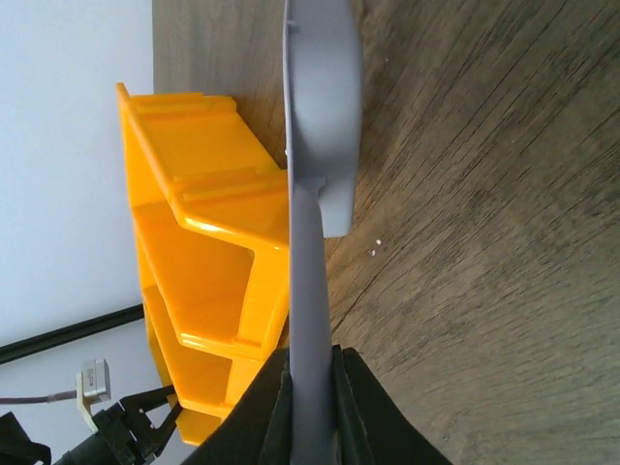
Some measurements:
Q: Estimate the distance between the camera and the scoop seen at <325, 116>. (Unit: mm)
A: 115 mm
Q: Of the point at <151, 33> and the point at <402, 80>, which has the smaller depth?
A: the point at <402, 80>
Q: i need the depth for the point at <419, 264>
(Unit: mm)
A: 165 mm
Q: how far apart the point at <106, 249> and the scoop seen at <325, 116>
(Unit: mm)
A: 748 mm
Q: Can you tell how far the point at <132, 64> is from the camera in mm?
A: 491 mm
Q: Give me the depth of the point at <612, 134>. (Unit: mm)
A: 97 mm
